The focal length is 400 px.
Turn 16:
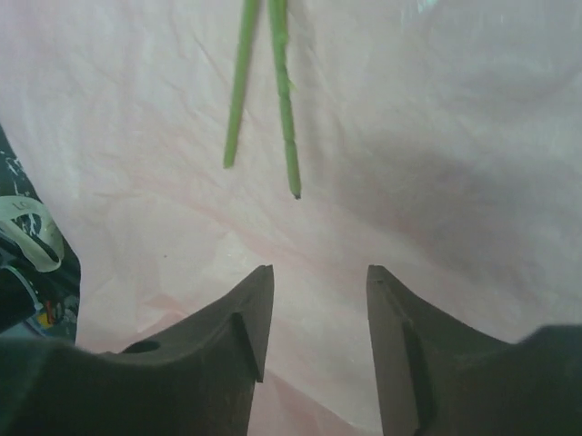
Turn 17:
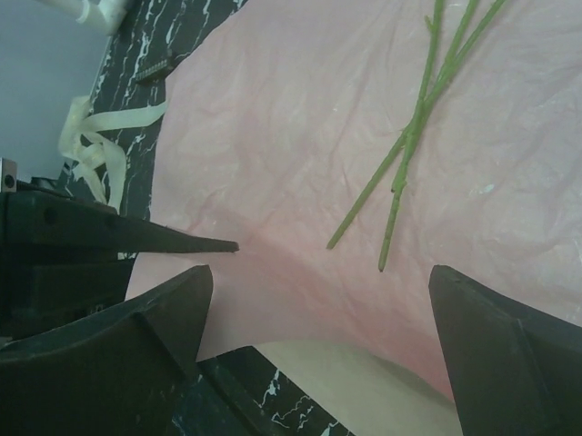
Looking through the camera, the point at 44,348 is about 7.9 centimetres away.
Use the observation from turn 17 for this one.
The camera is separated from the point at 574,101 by 22.4 centimetres.
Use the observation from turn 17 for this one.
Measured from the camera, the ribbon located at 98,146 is 55.8 centimetres away.
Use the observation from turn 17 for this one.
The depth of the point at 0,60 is 61.8 centimetres.
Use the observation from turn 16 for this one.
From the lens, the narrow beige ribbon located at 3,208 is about 39.9 centimetres away.
